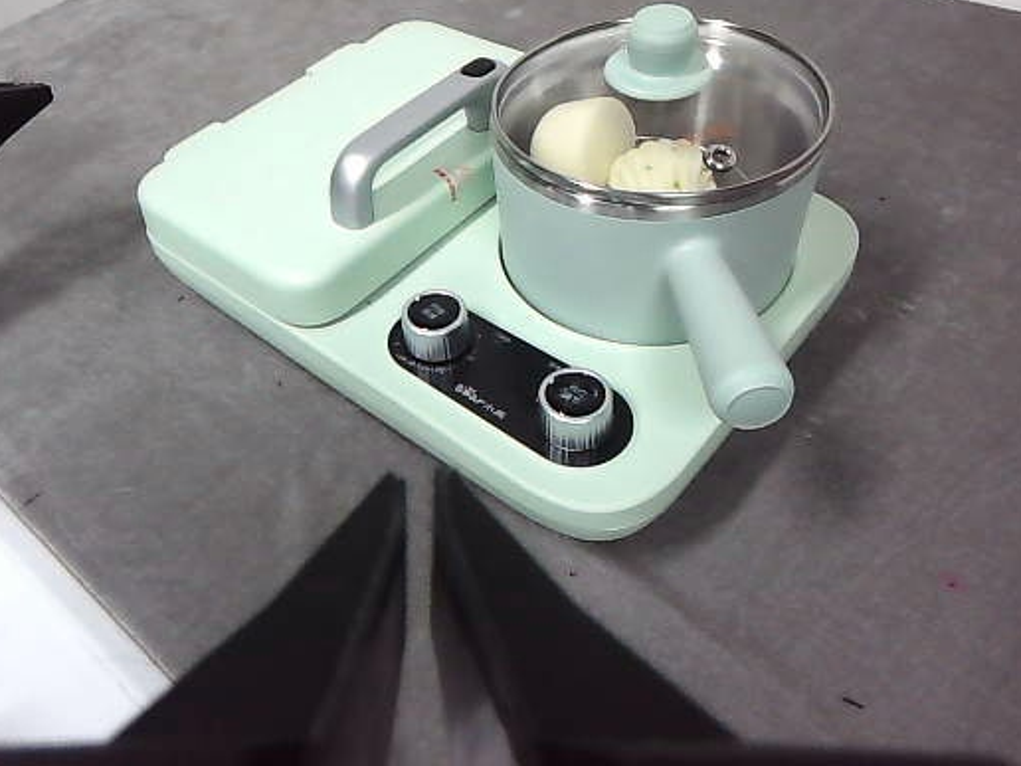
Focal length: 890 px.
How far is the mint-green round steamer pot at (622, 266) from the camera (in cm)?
41.4
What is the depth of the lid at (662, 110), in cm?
40.4
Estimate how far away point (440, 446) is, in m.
0.421
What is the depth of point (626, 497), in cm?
37.5
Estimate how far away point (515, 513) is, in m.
0.434
